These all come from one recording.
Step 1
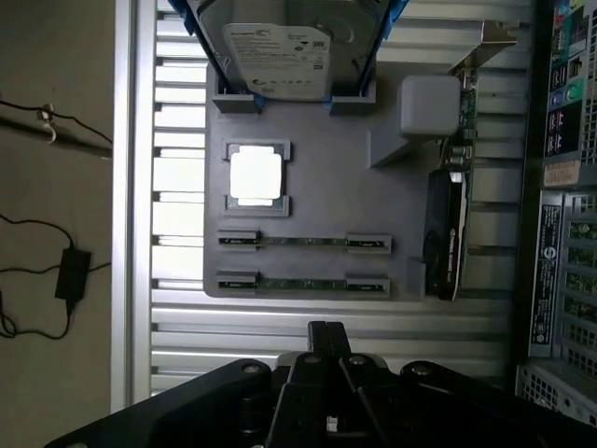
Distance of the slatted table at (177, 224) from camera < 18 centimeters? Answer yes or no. no
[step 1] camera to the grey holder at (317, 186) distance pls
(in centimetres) 31.9 centimeters.
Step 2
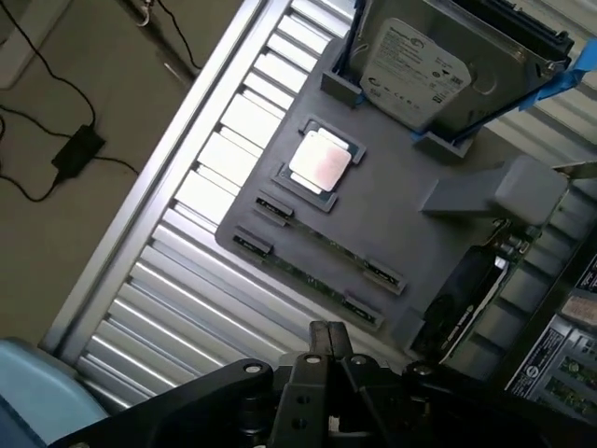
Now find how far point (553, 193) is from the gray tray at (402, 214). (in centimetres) The distance is about 14.3 centimeters.
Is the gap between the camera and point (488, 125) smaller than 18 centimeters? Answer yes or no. no
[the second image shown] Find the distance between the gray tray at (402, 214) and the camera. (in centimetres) The camera is 31.9 centimeters from the gray tray at (402, 214).
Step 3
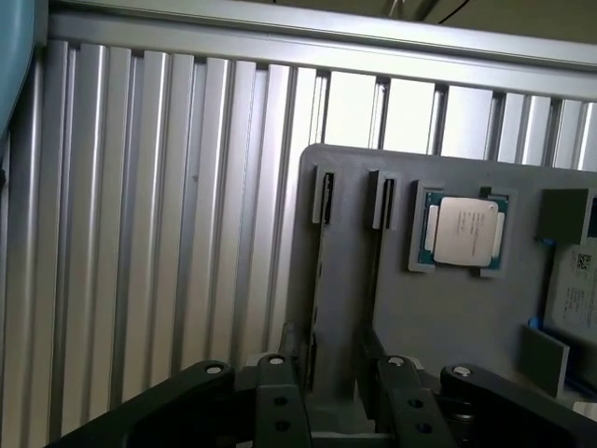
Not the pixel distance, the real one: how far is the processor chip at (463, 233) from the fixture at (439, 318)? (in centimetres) About 6.2 centimeters apart.
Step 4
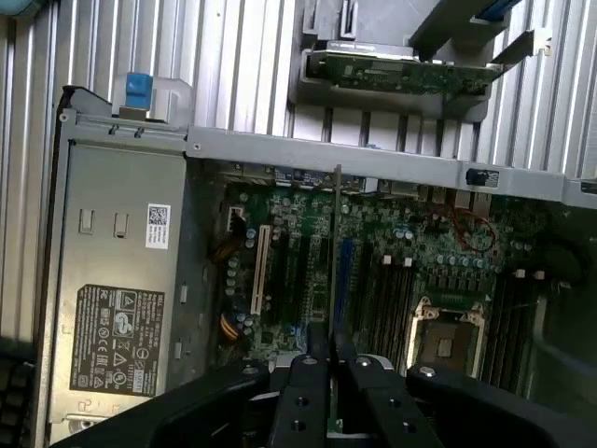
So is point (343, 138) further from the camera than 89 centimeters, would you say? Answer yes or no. no
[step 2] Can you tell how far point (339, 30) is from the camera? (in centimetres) 32.2 centimeters, roughly.
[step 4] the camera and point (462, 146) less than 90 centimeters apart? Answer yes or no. yes
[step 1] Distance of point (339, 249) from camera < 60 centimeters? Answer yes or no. yes
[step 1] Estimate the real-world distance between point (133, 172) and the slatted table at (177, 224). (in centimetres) 6.2 centimeters
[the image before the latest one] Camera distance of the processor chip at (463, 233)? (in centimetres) Close to 22.9 centimeters.
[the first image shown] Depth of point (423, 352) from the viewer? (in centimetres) Approximately 33.1 centimeters.
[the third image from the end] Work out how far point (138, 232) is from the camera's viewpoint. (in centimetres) 33.1 centimeters, roughly.
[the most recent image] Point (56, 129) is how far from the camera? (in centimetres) Estimated at 20.5 centimeters.
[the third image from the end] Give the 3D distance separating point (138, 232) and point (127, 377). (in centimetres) Around 13.5 centimeters.
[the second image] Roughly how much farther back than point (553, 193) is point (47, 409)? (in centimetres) It's 11.1 centimeters farther away.
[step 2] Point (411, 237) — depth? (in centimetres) The depth is 31.9 centimeters.
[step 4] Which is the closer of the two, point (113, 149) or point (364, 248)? Point (113, 149), I think.
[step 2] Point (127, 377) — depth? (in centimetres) Maybe 33.6 centimeters.
